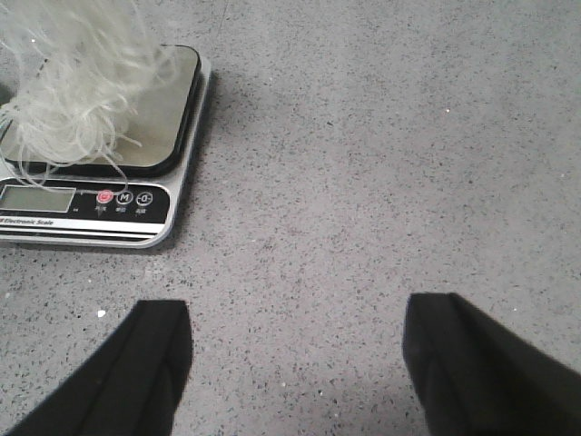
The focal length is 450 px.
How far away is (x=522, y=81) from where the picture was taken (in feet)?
1.379

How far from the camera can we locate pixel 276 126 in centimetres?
39.3

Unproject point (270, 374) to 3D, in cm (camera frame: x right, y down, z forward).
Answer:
(-1.0, 10.4, 27.8)

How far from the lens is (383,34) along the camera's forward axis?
1.523 feet

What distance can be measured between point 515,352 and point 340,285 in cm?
23.1

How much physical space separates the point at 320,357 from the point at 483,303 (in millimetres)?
116

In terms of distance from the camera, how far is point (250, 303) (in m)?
0.304

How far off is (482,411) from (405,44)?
0.436 metres

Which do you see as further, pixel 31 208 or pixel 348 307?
pixel 31 208

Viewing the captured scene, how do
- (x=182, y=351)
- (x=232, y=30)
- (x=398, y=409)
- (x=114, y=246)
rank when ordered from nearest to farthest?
(x=182, y=351)
(x=398, y=409)
(x=114, y=246)
(x=232, y=30)

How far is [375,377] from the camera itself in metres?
0.276

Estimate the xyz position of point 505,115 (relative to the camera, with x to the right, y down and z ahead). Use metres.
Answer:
(0.191, -0.081, 0.396)

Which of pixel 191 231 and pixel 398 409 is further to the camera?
pixel 191 231

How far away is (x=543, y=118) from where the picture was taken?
39.3cm

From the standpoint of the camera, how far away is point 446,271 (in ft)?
1.031

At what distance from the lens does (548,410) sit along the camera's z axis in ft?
0.223

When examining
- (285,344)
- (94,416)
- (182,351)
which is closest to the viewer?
(94,416)

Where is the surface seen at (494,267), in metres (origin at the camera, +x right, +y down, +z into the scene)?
(0.145, 0.042, 0.315)

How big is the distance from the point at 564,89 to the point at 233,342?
0.370 m

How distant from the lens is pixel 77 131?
12.74 inches

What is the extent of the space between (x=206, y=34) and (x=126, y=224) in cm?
24.8

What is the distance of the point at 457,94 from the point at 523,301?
0.653 ft
